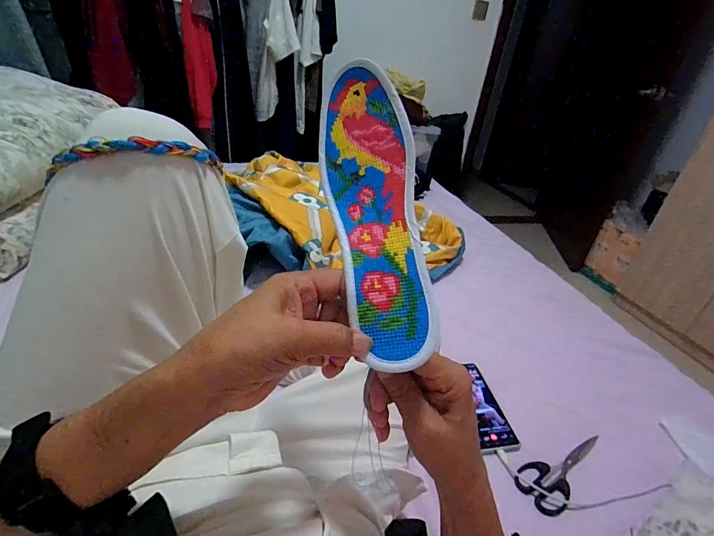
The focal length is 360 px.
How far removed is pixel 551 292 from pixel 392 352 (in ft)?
2.748

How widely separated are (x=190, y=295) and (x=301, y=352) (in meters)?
0.175

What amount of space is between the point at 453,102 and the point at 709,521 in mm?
2391

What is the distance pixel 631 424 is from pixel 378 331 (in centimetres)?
65.7

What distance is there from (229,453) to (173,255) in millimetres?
186

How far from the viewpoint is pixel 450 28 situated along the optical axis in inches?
84.68

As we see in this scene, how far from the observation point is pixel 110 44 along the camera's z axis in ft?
4.831

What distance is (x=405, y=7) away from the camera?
6.929 ft

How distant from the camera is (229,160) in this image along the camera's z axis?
1676mm

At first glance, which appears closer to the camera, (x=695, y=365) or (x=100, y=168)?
(x=100, y=168)

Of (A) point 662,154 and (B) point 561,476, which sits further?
(A) point 662,154

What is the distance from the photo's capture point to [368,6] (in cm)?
210.9

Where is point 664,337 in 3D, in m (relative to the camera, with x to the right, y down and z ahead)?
(1.720, 0.391, 1.994)

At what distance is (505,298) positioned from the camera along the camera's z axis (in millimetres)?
920

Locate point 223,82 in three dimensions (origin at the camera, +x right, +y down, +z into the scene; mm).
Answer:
(-578, -804, 1539)

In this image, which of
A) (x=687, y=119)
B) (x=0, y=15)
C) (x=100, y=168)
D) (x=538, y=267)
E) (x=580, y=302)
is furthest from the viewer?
(x=687, y=119)

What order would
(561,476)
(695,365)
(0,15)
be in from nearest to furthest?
1. (561,476)
2. (0,15)
3. (695,365)

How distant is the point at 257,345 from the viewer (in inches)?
7.68

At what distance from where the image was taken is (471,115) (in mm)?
2296

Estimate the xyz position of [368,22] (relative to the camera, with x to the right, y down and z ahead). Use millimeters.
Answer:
(69, -1491, 2163)

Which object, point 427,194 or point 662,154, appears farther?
point 662,154

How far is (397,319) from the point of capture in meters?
0.241

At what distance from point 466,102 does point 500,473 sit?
90.33 inches
